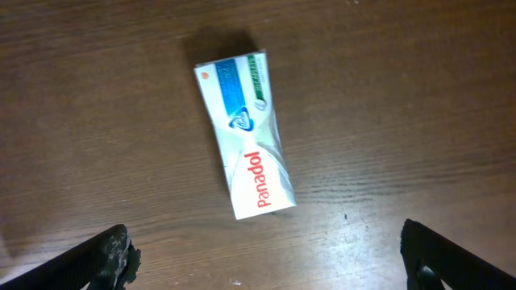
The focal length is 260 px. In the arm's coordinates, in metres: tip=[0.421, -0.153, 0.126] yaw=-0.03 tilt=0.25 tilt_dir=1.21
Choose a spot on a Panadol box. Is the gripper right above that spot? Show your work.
Panadol box: at (244, 158)
Where the gripper would land: (244, 165)
Error right in the image ≈ 0.000 m
Error up in the image ≈ 0.006 m
Image right, in the arm's axes = (cos(yaw), sin(yaw)) = (cos(-0.03), sin(-0.03)) = (1.000, -0.030)
Image up, in the arm's axes = (-sin(yaw), cos(yaw)) = (0.030, 1.000)
Move = error right × image right + error up × image up = 0.000 × (1.000, -0.030) + 0.006 × (0.030, 1.000) = (0.000, 0.006) m
New position = tip + move = (0.421, -0.153) + (0.000, 0.006) = (0.421, -0.147) m
Length of the move = √(0.000² + 0.006²) = 0.006 m
Lined up (within 0.02 m)? 0.006 < 0.02, so yes
